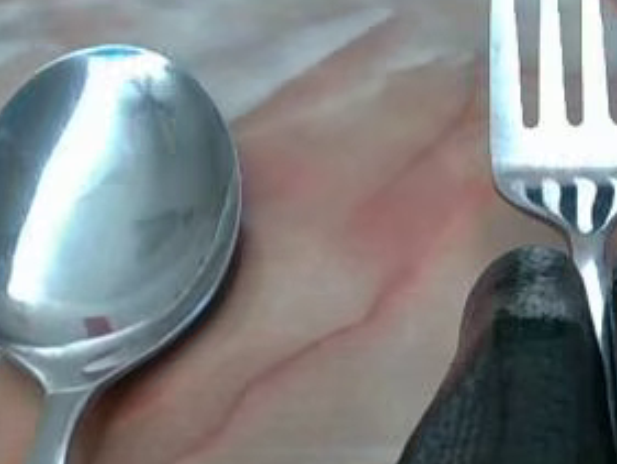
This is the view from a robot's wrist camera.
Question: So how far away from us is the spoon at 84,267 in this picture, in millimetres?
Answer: About 151 mm

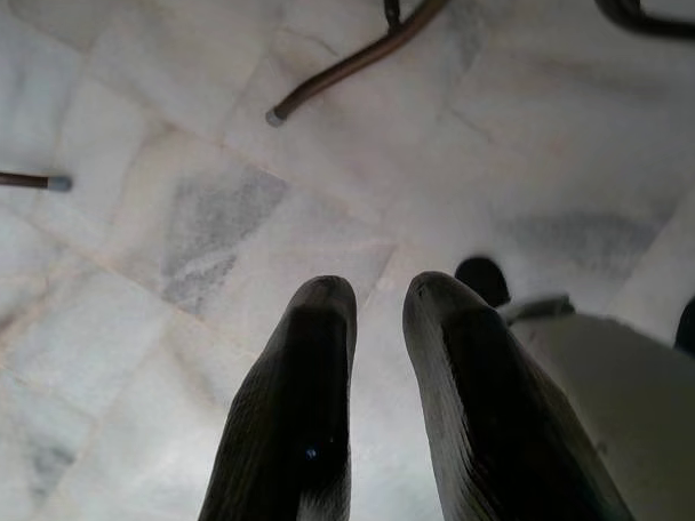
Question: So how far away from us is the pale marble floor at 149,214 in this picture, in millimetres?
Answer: About 755 mm

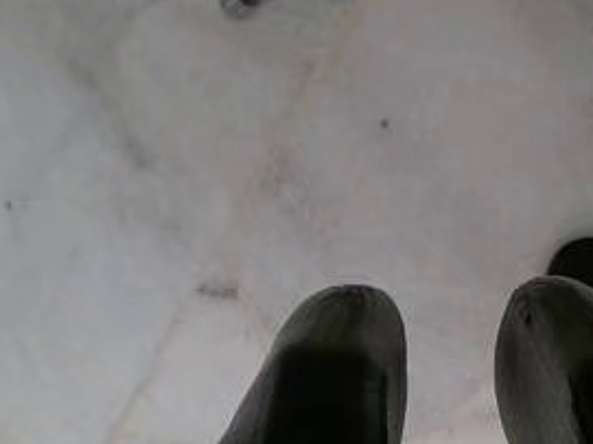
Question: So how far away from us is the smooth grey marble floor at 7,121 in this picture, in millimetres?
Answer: About 785 mm

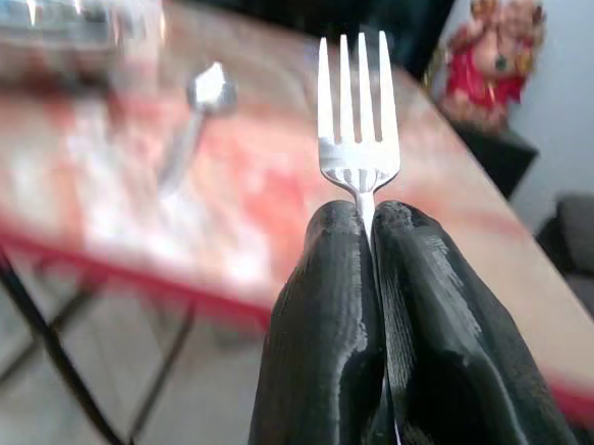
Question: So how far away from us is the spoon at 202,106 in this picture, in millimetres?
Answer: About 332 mm

